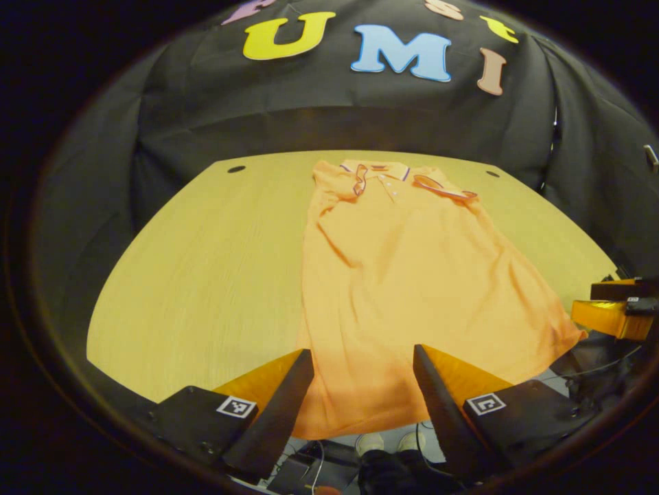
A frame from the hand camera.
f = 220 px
Input: Depth to the wooden table @ (198, 274), please.
Output: Approx. 0.26 m.
Input: How much more depth does the spot at pixel (213, 218) have than the orange polo shirt @ (403, 274)?
Output: Approx. 0.12 m.
Input: Estimate depth: the spot at pixel (527, 334).
Output: Approx. 0.16 m.
